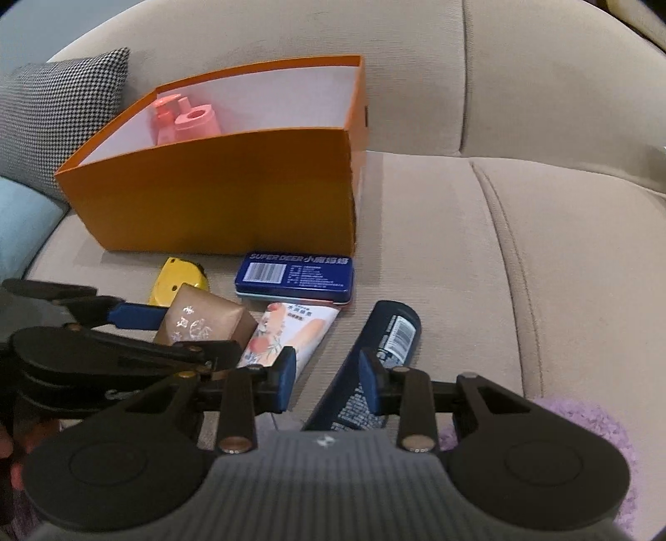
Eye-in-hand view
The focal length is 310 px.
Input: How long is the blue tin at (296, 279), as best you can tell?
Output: 8.5 centimetres
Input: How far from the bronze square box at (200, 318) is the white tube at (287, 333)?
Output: 5.7 centimetres
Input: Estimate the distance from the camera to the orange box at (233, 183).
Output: 20.3 centimetres
